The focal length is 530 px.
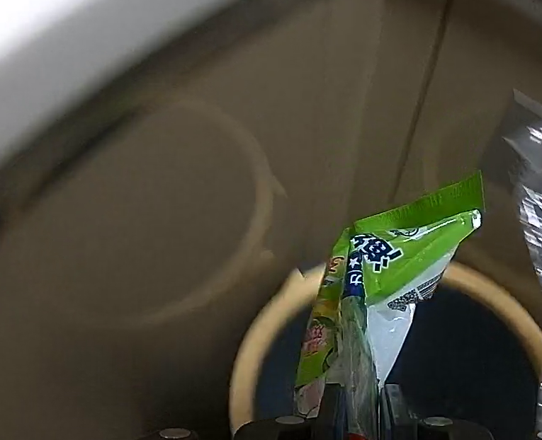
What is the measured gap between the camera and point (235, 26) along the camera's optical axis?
24.1cm

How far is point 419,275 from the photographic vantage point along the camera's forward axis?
0.16 meters

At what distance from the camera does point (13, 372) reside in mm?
234

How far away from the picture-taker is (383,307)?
157 mm

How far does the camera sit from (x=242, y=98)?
282 millimetres

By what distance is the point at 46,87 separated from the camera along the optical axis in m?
0.16

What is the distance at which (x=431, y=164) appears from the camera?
0.42 metres

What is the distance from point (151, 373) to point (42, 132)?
0.23 meters

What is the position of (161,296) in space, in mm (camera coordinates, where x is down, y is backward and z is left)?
(47, -327, 70)

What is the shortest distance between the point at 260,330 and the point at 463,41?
0.28 meters

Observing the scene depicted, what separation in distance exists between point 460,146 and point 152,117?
0.25 m

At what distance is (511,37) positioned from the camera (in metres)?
0.29

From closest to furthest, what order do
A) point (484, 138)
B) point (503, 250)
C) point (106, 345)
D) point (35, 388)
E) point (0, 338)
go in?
point (0, 338), point (35, 388), point (106, 345), point (484, 138), point (503, 250)

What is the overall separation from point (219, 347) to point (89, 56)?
1.093 ft

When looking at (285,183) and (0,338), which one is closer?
(0,338)

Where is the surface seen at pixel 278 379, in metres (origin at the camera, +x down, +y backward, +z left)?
(0.139, -0.448, -0.004)

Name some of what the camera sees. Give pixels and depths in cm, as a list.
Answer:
- bin [253, 354]: 42.4 cm

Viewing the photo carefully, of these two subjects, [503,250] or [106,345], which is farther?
[503,250]
